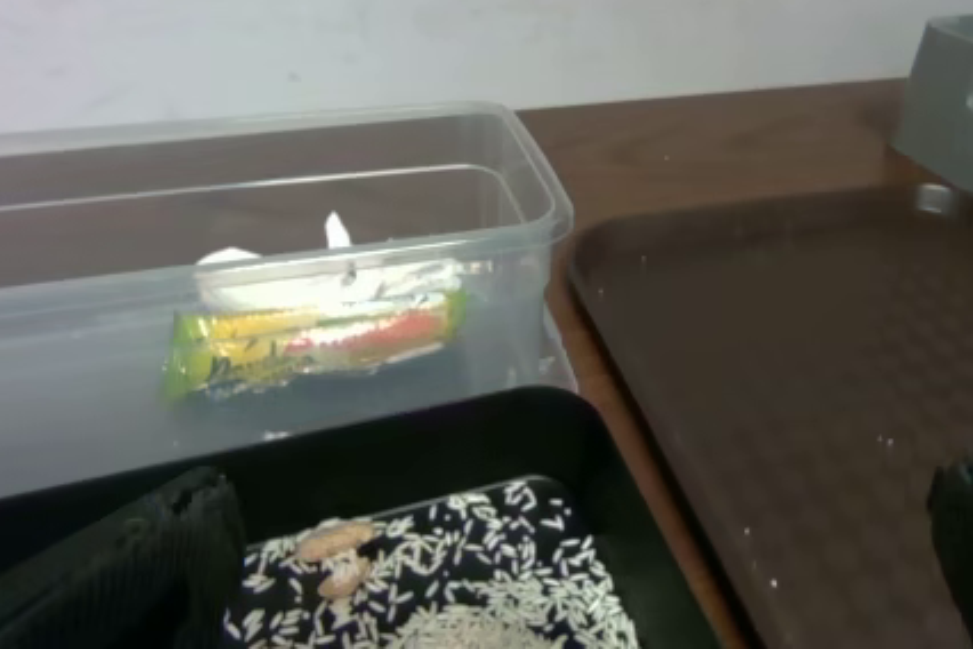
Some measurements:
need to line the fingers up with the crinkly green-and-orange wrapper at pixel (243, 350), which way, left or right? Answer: left
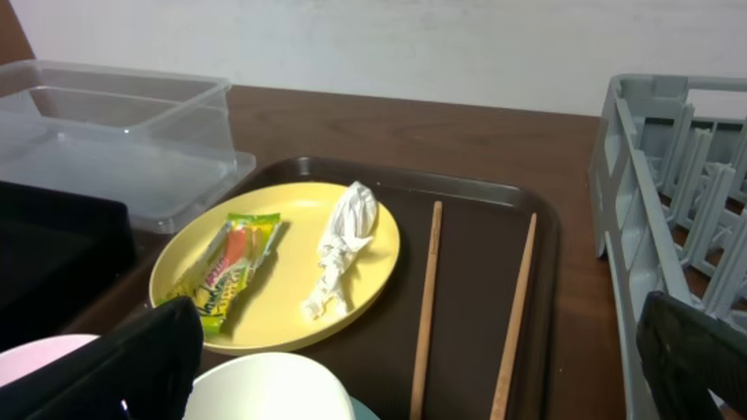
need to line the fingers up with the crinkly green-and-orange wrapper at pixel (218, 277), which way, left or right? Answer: left
